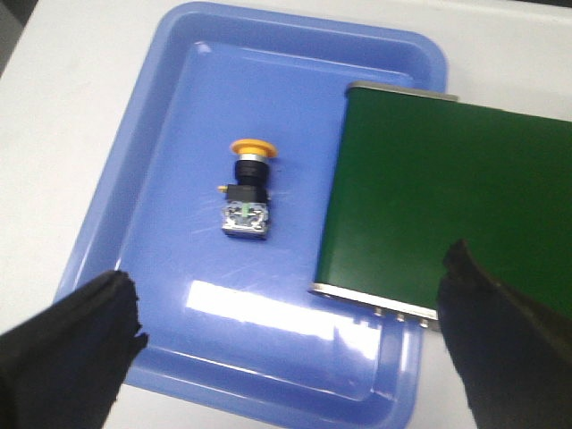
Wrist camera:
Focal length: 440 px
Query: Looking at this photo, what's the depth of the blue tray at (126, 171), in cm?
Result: 36.1cm
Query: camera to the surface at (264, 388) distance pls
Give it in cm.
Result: 30.7cm
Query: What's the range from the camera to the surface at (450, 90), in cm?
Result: 40.0cm
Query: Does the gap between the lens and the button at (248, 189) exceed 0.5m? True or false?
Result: false
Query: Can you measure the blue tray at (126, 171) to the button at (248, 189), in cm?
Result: 10.5cm
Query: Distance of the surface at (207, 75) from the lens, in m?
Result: 0.420m
